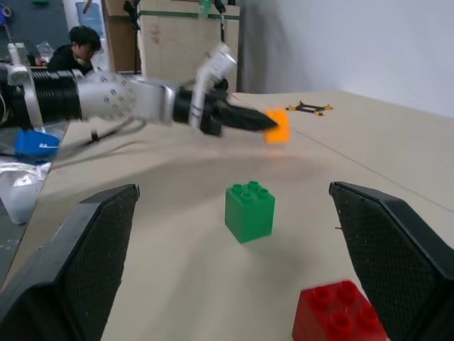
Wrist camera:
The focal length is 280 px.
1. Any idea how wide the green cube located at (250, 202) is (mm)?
43 mm
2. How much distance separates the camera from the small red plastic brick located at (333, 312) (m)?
0.13 m
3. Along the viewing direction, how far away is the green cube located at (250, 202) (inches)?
9 in
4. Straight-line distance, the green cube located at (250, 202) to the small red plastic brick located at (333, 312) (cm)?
11 cm
